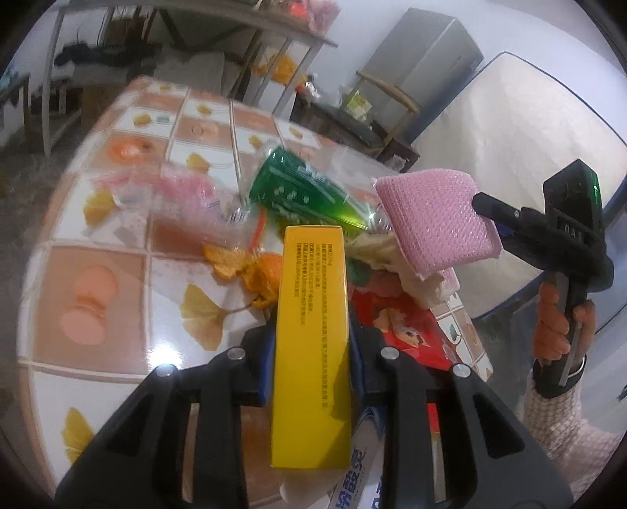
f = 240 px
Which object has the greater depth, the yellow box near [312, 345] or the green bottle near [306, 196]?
the green bottle
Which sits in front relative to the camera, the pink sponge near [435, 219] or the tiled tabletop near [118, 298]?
the tiled tabletop
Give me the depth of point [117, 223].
about 0.156 m
